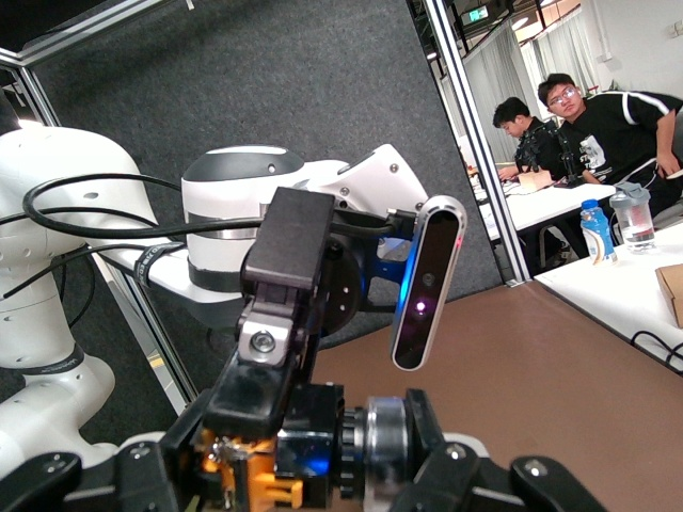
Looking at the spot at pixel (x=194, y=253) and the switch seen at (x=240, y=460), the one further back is the spot at pixel (x=194, y=253).
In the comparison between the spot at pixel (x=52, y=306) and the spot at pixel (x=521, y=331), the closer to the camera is the spot at pixel (x=52, y=306).
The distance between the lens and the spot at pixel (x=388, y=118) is 128.3 centimeters.
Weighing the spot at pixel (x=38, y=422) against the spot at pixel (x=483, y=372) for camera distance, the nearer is the spot at pixel (x=38, y=422).
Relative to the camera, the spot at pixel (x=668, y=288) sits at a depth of 86.3 centimeters.
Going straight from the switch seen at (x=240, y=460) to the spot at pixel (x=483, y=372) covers 89.4 centimeters.
